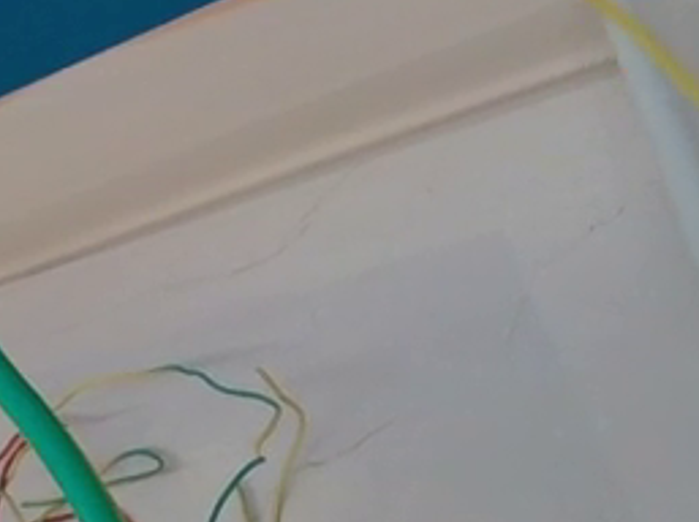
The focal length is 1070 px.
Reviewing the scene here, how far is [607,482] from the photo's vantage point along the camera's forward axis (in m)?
0.474

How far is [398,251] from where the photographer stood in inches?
24.62

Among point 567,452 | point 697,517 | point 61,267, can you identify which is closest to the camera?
point 697,517

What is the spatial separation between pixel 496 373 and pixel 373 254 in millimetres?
126

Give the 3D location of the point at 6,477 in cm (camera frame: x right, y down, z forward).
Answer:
(-20.7, 13.2, 62.3)

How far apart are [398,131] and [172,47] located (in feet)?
0.511

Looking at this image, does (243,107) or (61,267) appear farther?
(61,267)

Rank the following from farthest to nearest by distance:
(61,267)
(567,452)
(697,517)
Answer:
1. (61,267)
2. (567,452)
3. (697,517)

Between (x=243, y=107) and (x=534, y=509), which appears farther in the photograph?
(x=243, y=107)

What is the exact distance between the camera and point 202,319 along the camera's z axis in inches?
25.74

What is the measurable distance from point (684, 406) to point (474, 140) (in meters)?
0.238

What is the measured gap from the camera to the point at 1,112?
0.705m

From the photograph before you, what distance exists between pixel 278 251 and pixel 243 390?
4.27 inches

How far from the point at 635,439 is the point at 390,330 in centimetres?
14.7

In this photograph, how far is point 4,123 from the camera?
2.330ft

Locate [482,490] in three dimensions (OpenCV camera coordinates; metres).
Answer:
(0.057, 0.102, 0.493)

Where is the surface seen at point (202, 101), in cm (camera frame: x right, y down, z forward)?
(-9.7, -10.5, 70.3)

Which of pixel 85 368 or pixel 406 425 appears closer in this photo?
pixel 406 425

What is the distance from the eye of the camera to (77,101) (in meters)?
0.700

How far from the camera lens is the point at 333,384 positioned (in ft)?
1.881

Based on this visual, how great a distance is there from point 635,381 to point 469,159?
20.0cm

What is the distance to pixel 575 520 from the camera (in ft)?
1.530

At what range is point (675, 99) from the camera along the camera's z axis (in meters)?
0.472
